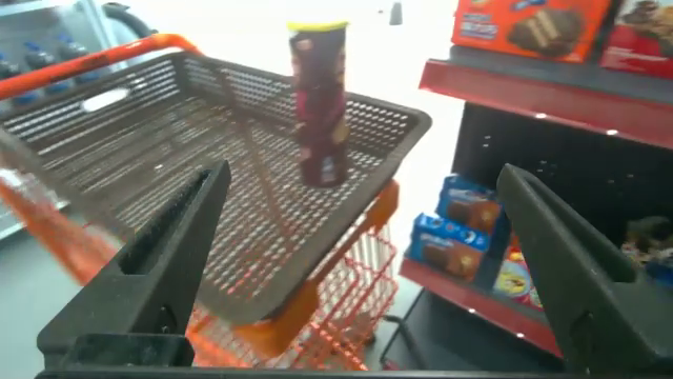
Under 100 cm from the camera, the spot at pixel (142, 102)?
yes
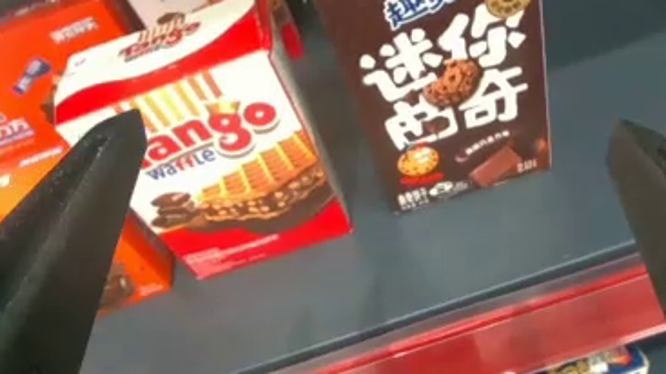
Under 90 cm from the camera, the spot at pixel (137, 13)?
yes
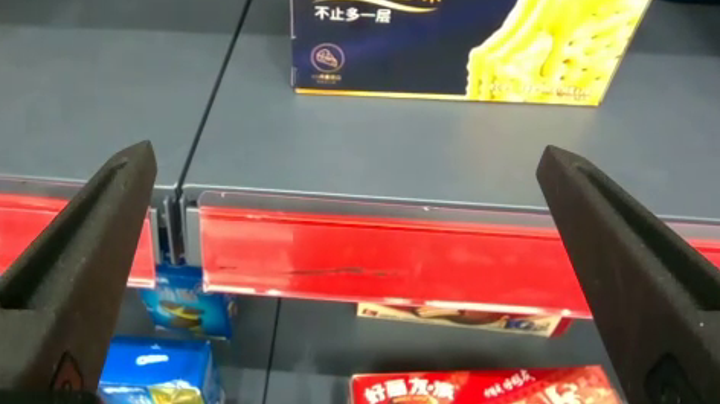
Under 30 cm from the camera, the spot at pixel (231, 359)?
no
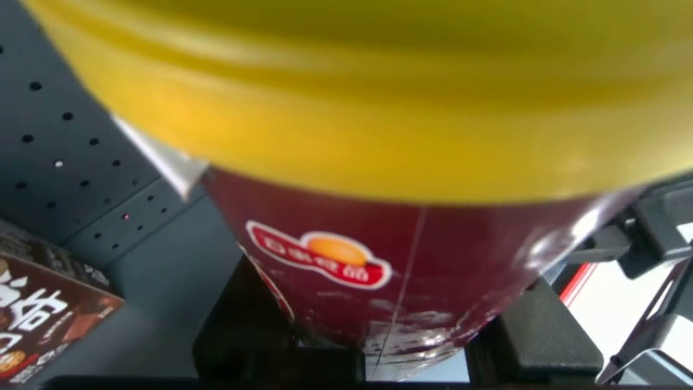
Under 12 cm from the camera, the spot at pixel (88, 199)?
no
